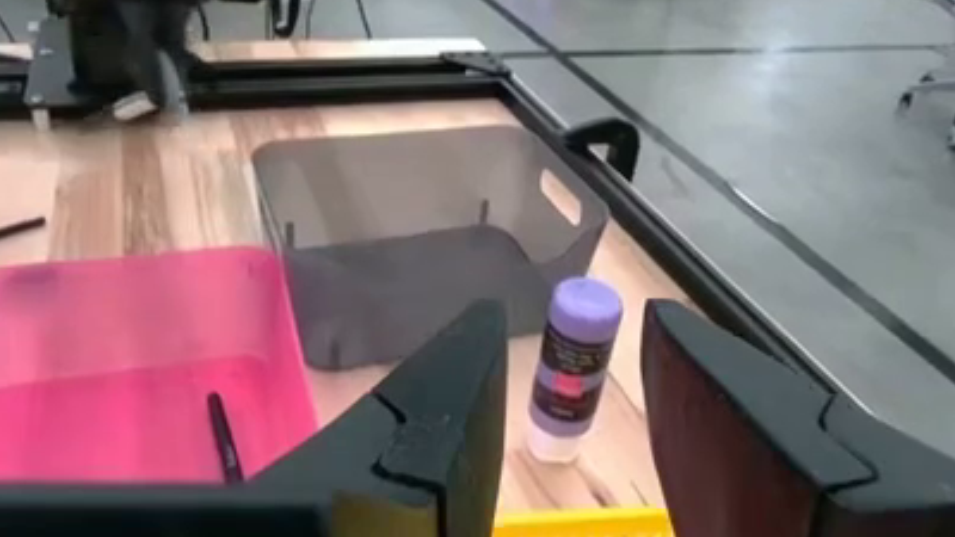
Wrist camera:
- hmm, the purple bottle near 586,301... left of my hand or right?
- right
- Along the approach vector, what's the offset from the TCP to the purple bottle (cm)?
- 22.3 centimetres
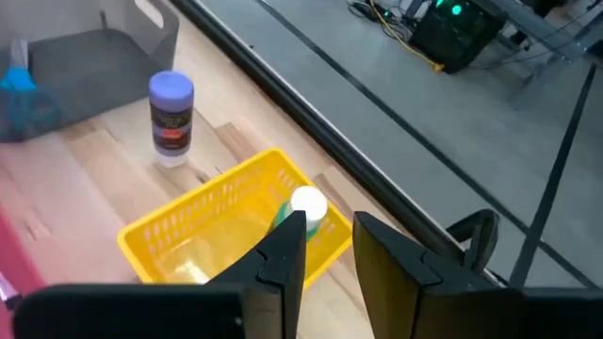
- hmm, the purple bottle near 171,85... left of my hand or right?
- left
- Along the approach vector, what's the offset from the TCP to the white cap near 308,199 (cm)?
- 10.1 centimetres
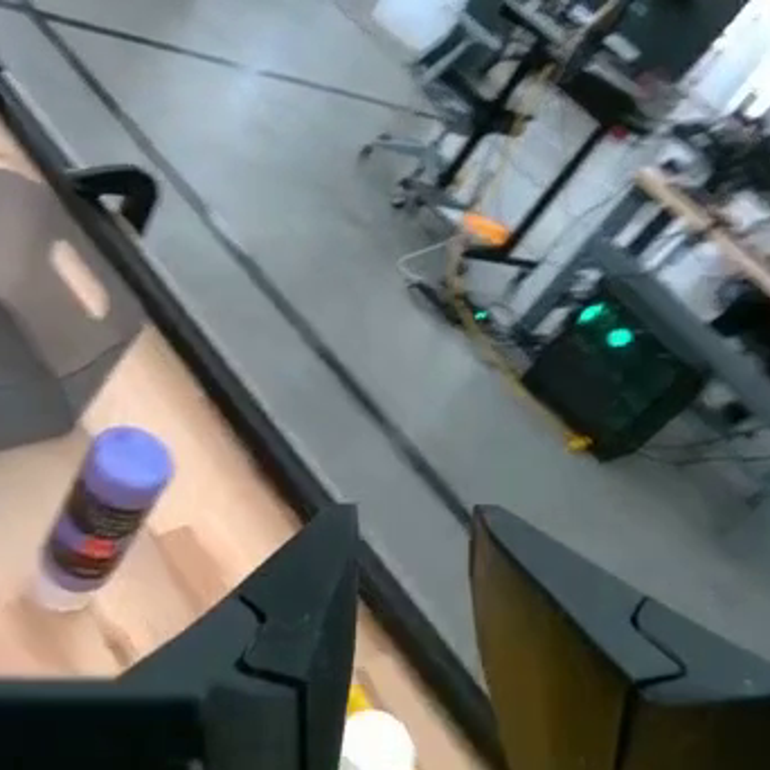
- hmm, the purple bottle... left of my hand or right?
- left
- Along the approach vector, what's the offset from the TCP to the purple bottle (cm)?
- 15.9 centimetres
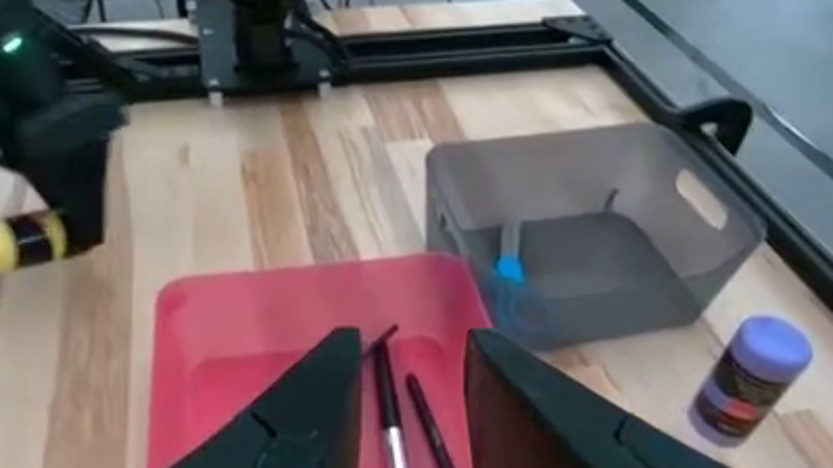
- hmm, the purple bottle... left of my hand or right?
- right
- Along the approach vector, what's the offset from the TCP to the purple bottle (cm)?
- 19.5 centimetres
